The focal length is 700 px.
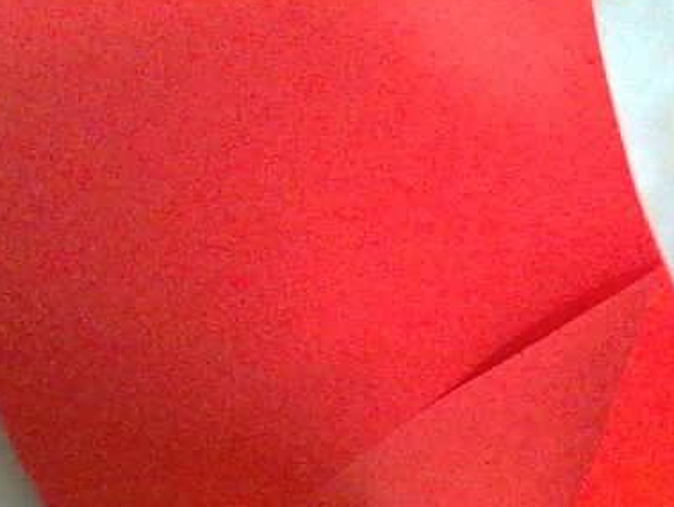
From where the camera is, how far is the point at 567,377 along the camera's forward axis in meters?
0.111

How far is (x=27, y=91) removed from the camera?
0.066m

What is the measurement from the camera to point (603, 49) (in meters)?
0.113

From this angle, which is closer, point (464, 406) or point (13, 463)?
point (13, 463)

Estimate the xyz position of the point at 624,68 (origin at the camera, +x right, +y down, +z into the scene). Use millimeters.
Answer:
(48, -30, 116)

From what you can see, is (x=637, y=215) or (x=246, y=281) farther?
(x=637, y=215)

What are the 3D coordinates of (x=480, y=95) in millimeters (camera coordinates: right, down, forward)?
(20, -21, 97)

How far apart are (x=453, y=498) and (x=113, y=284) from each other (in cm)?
5.7

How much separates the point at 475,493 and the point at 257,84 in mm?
64

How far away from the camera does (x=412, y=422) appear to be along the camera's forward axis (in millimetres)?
93

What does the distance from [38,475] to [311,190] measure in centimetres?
4.2

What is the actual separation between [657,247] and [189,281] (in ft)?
0.285

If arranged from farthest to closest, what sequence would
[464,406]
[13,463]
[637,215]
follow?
[637,215] > [464,406] > [13,463]

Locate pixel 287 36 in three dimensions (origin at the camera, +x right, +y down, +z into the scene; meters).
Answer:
(-0.005, -0.024, 0.081)

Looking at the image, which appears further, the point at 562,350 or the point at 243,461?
the point at 562,350

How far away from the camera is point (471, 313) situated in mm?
99

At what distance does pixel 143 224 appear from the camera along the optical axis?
0.238ft

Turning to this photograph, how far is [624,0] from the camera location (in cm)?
11.5

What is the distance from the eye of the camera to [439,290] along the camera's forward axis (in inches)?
3.73

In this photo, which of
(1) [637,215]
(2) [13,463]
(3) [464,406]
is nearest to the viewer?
(2) [13,463]

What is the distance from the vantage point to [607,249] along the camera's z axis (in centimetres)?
11.5

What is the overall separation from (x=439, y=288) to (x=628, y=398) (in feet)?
0.165
